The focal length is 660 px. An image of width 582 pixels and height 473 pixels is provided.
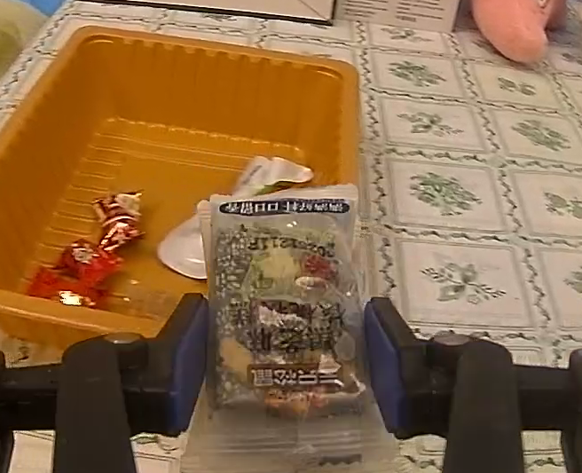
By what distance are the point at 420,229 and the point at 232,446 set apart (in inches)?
12.86

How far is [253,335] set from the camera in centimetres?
14.8

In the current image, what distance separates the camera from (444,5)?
662 millimetres

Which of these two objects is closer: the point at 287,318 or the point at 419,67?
the point at 287,318

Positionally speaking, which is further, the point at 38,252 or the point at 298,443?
the point at 38,252

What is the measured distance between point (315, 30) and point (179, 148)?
0.24 m

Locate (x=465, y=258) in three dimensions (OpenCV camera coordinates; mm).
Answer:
(115, 16, 430)

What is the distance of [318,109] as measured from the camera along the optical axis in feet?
1.57

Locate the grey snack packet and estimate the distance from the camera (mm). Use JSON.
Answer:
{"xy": [286, 299], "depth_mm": 152}

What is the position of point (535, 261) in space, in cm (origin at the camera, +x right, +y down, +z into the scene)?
(16.7, 2.0, 43.4)

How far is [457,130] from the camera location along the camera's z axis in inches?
21.00

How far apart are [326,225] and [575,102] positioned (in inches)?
20.60

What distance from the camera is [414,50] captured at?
64.3 centimetres

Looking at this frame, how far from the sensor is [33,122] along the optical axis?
1.260ft

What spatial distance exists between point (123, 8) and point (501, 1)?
395 mm

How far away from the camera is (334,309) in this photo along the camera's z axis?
0.15 metres

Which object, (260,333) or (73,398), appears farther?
(260,333)

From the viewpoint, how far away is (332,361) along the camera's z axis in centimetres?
14.3
